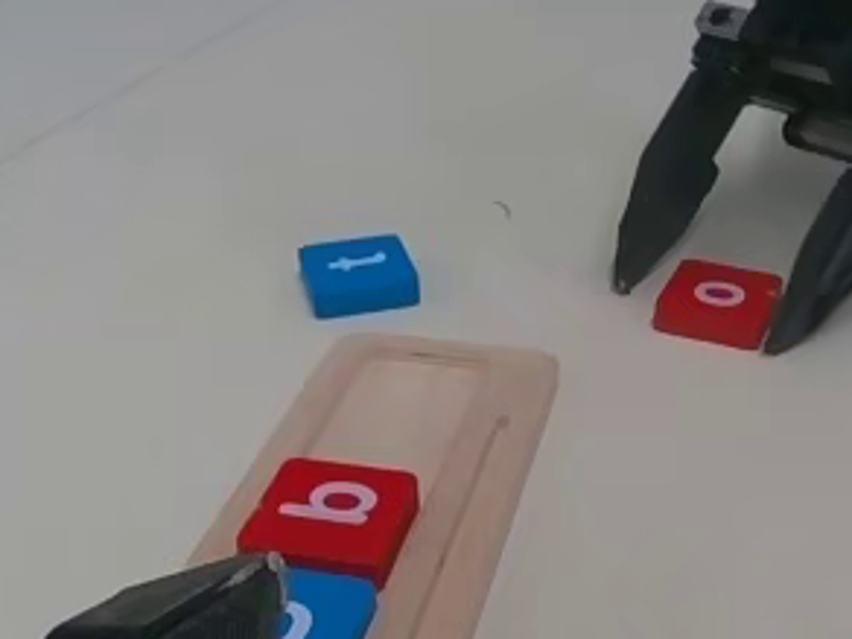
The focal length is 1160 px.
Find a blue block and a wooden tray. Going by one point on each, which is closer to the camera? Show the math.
Blue block: pixel (354, 275), depth: about 33.1 cm
Wooden tray: pixel (444, 409), depth: about 28.8 cm
Compare the depths: 28.8 < 33.1
Closer: wooden tray
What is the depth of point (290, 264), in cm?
35.2
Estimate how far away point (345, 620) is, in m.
0.22
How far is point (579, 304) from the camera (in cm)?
33.7
